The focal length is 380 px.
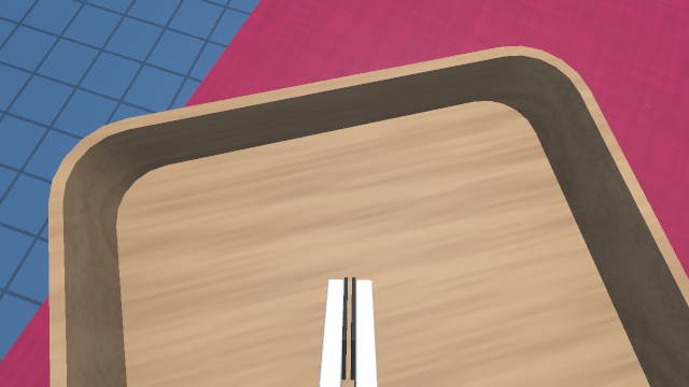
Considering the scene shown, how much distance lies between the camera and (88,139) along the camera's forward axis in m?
0.142

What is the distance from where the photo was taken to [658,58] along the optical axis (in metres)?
0.210

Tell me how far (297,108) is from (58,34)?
149 mm

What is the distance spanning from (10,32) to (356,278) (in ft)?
0.736

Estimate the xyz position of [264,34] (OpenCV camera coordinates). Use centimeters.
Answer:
(-4.4, -8.6, 20.6)

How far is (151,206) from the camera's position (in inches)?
6.70

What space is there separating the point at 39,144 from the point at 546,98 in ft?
0.790

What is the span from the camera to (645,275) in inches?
5.68

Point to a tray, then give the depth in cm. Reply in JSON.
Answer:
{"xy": [382, 194], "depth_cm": 17.6}

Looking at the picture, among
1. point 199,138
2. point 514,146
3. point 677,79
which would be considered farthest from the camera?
point 677,79

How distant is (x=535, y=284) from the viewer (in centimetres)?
16.5

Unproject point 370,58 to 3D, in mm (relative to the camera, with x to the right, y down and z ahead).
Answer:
(14, -73, 203)

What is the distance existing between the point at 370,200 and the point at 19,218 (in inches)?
6.26

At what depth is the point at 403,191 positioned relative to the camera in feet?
0.580

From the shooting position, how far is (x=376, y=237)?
17.0 centimetres

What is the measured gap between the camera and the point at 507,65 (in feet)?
0.546

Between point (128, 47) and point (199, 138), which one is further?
point (128, 47)

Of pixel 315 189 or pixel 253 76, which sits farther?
pixel 253 76
